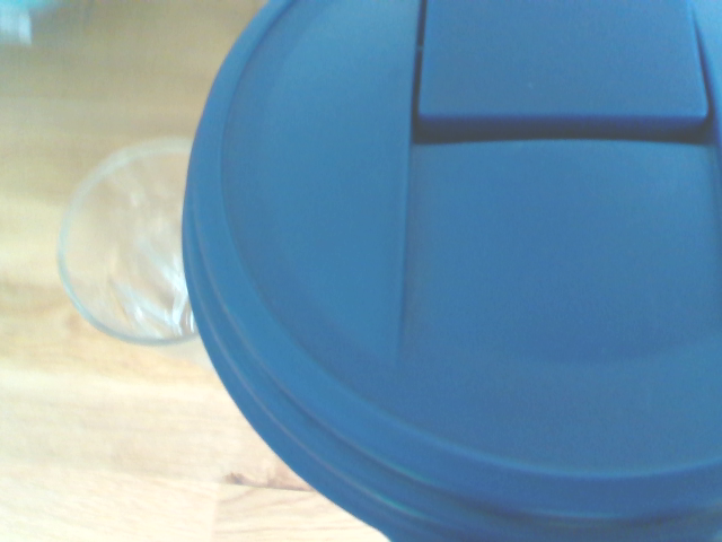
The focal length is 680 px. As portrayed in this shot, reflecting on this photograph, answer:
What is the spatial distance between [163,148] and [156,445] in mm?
175

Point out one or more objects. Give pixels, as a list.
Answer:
- blue lid (475, 260)

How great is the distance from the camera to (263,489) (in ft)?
1.25

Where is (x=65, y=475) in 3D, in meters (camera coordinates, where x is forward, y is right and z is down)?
(0.382, -0.164, 0.117)

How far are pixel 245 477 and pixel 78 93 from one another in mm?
262

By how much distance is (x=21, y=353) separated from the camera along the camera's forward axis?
0.40m

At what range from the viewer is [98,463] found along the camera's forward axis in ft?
1.26

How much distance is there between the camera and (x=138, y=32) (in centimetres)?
45.1

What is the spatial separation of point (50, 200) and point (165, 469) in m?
0.18

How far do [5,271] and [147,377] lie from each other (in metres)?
0.11

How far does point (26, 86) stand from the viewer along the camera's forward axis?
1.449ft

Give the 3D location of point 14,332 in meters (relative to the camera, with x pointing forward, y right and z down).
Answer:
(0.404, -0.204, 0.040)

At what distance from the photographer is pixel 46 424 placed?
0.39m

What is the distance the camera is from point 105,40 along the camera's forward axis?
1.475 ft

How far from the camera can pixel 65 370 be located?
15.63 inches
